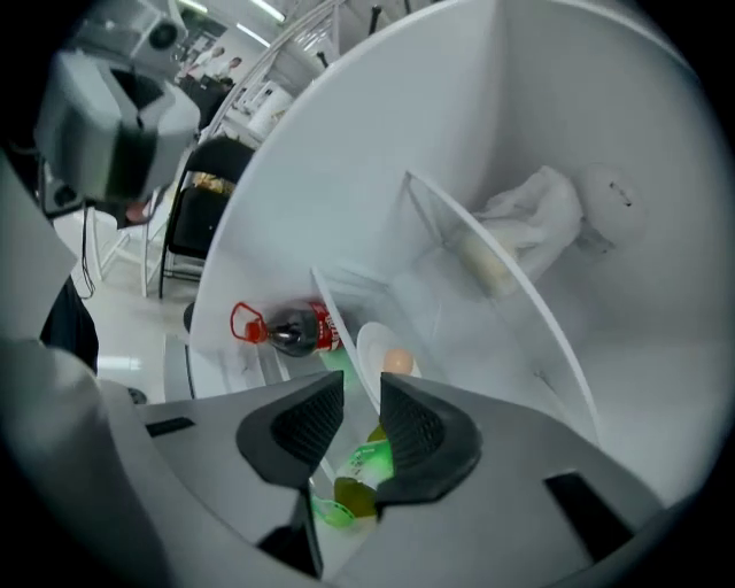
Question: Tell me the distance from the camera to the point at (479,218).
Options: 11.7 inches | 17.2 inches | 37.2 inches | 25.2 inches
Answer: 11.7 inches

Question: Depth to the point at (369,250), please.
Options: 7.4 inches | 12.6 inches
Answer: 12.6 inches

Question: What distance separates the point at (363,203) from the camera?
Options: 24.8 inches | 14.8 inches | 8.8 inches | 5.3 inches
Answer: 8.8 inches

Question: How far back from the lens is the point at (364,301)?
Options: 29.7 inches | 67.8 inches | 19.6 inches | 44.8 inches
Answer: 19.6 inches

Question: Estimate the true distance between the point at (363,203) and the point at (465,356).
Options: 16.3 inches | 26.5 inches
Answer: 16.3 inches

